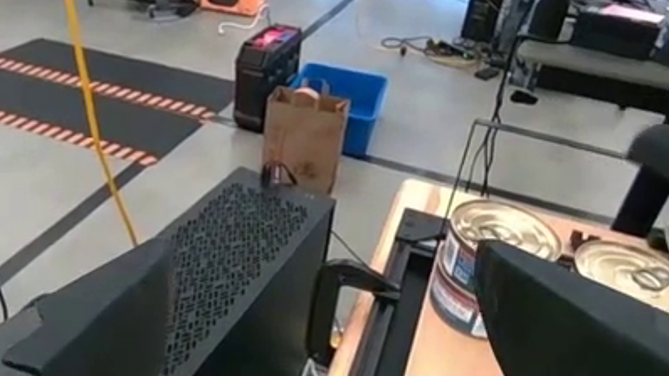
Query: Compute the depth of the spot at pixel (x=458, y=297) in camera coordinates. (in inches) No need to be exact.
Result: 18 inches
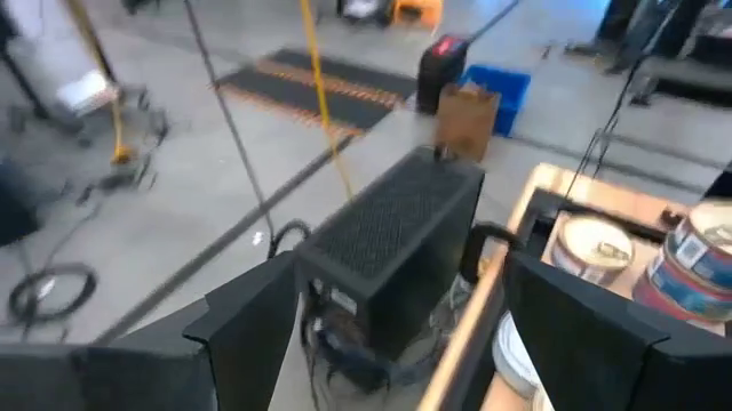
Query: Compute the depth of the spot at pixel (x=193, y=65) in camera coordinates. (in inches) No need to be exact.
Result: 121 inches
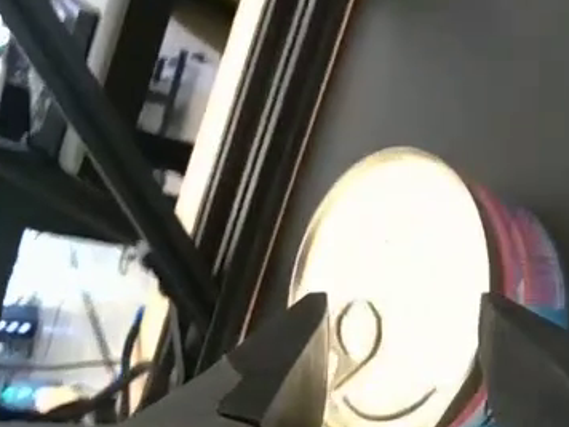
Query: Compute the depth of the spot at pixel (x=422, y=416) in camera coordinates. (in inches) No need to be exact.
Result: 5 inches
